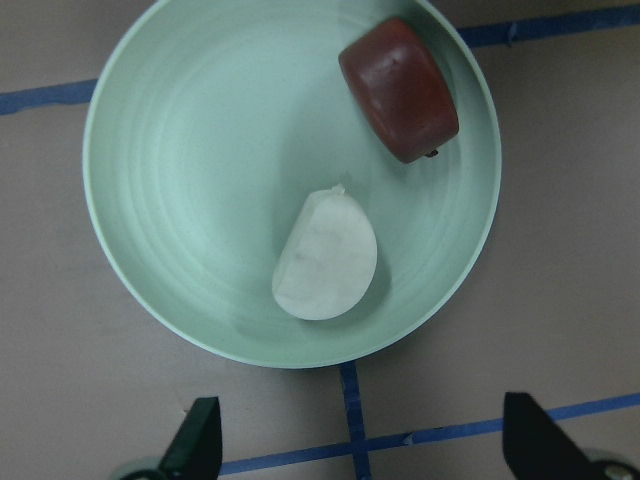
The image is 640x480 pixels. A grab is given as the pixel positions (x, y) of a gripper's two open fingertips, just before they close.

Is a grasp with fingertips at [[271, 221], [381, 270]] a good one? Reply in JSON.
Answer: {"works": true}

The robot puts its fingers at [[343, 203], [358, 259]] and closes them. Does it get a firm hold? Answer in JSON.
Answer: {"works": false, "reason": "too_narrow"}

